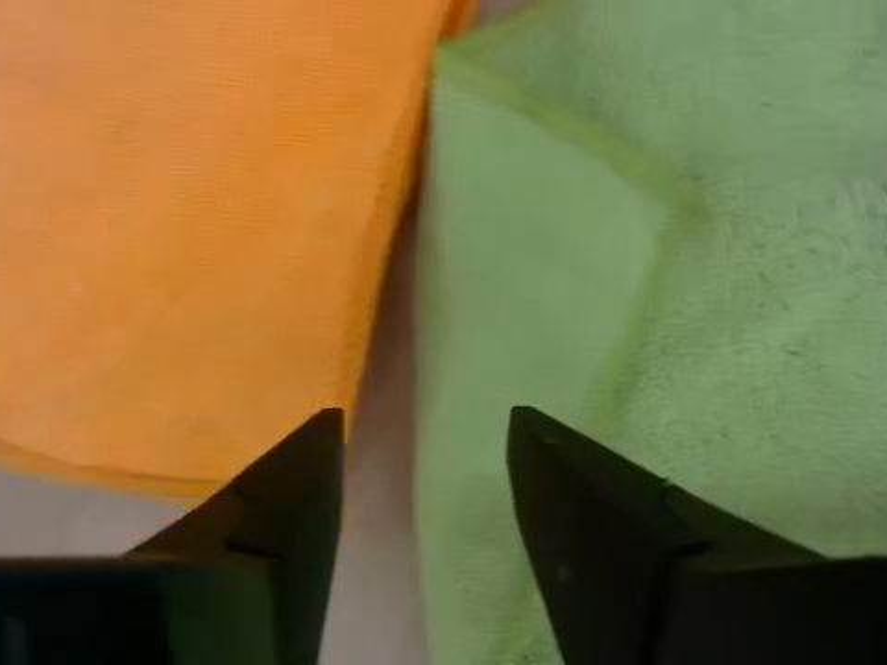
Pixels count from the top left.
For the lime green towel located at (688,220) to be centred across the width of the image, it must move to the left.
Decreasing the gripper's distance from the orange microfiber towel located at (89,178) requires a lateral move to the left.
